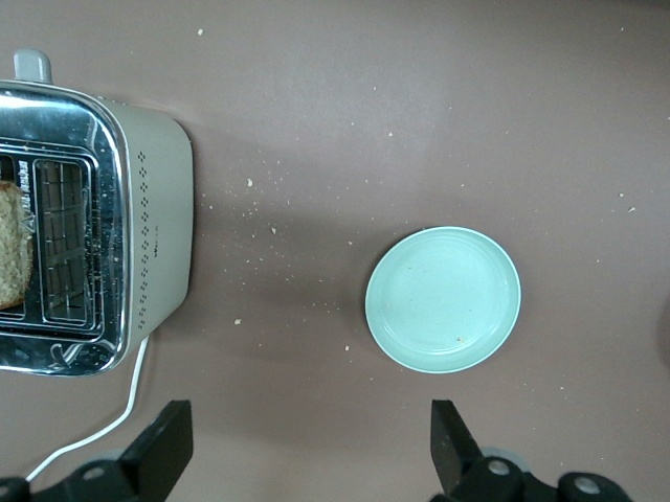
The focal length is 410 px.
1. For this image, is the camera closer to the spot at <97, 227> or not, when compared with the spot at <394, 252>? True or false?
true
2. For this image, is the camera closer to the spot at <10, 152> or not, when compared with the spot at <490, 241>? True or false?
true
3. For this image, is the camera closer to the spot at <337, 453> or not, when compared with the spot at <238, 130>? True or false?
false
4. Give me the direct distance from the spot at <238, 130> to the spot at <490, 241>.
33.5 centimeters
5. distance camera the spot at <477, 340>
54.4 centimeters
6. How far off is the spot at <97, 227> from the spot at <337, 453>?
45.5 centimeters
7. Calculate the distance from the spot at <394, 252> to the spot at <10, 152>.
38.5 centimeters
